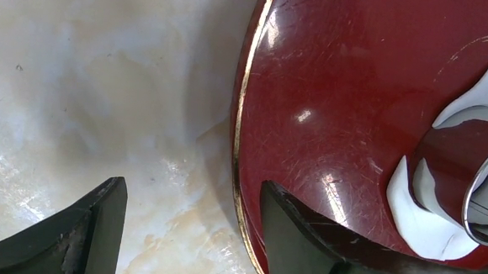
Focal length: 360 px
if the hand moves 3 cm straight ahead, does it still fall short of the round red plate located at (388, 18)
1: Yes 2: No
1

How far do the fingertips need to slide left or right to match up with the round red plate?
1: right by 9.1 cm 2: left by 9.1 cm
1

